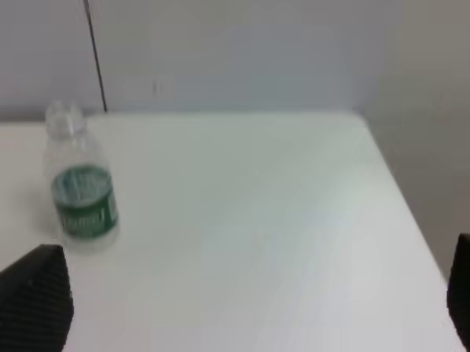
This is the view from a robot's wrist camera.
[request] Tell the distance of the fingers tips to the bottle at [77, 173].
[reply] About 15.0 inches.
